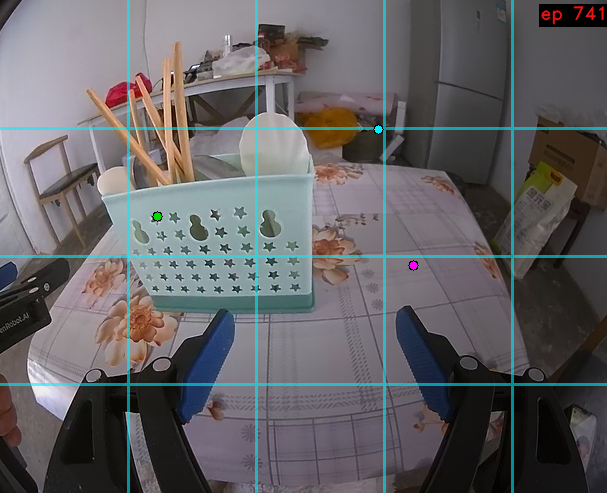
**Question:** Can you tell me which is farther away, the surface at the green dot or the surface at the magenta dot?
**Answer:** the surface at the magenta dot

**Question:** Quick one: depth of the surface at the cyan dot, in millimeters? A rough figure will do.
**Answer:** about 1718 mm

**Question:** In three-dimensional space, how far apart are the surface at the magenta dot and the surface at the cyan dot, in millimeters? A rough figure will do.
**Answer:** about 1738 mm

